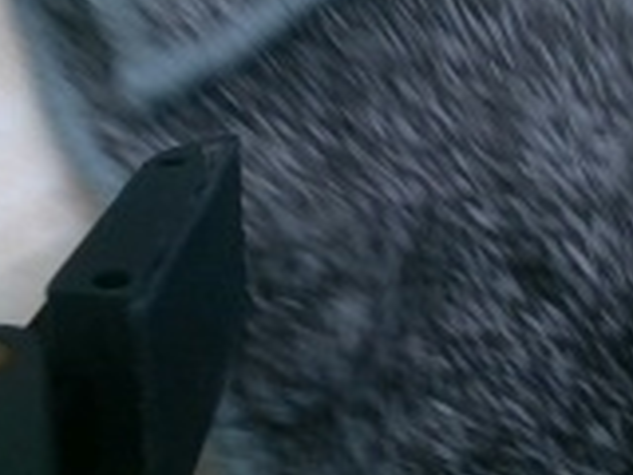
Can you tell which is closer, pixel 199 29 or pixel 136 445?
pixel 136 445

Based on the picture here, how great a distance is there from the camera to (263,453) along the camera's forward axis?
0.12 m

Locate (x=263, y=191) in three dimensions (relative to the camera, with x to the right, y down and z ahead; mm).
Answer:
(-7, -7, 125)

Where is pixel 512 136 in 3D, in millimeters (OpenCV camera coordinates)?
(32, -16, 135)

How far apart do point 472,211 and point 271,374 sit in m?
0.04

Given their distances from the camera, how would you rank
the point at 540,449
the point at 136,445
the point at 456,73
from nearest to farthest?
the point at 136,445 < the point at 540,449 < the point at 456,73

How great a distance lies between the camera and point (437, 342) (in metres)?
0.12

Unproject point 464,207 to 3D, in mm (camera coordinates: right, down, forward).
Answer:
(23, -5, 130)

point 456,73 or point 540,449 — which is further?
point 456,73

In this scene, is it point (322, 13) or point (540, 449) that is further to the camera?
point (322, 13)

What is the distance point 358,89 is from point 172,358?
7.1 centimetres

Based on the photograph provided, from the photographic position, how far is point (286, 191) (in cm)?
12.7

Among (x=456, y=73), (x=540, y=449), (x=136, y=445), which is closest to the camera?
(x=136, y=445)

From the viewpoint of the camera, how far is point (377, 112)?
0.14 meters

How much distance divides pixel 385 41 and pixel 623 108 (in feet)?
0.14

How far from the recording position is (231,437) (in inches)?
4.66

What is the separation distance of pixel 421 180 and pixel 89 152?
1.96 inches

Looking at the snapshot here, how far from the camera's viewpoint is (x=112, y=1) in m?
0.13

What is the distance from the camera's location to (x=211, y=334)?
8.7cm

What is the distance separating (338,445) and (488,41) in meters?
0.07

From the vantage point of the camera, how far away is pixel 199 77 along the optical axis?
0.436 feet

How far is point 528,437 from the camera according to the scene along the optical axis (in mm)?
119

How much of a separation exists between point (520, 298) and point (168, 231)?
0.213 ft
